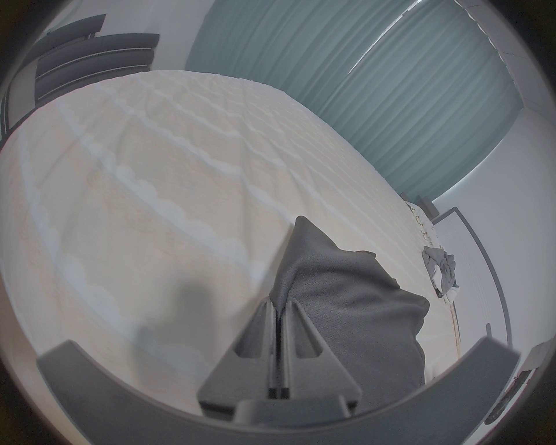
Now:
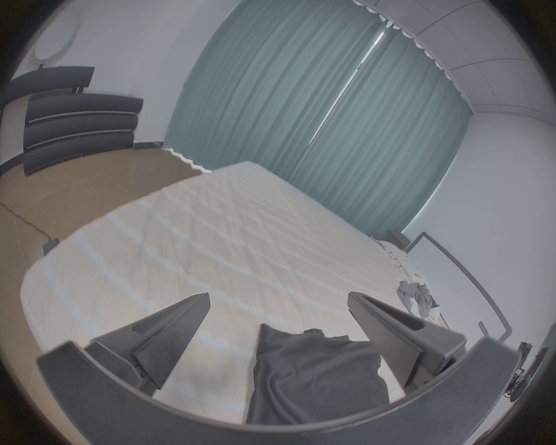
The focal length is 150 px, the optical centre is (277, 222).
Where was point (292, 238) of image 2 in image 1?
[310, 142]
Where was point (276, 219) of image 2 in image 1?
[293, 123]
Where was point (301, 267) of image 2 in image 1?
[316, 166]
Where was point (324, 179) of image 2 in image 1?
[358, 120]
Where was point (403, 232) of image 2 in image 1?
[434, 202]
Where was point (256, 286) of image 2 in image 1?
[241, 150]
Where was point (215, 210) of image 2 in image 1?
[216, 92]
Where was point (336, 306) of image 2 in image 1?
[358, 224]
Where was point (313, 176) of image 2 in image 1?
[345, 115]
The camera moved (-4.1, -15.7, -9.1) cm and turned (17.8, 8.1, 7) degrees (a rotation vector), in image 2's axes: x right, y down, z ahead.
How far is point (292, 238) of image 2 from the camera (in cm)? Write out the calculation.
Match in image 1: (310, 142)
Lens distortion: too large to triangulate
Depth ~ 53.2 cm
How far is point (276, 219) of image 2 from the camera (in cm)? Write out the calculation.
Match in image 1: (293, 123)
Lens distortion: too large to triangulate
Depth ~ 58.6 cm
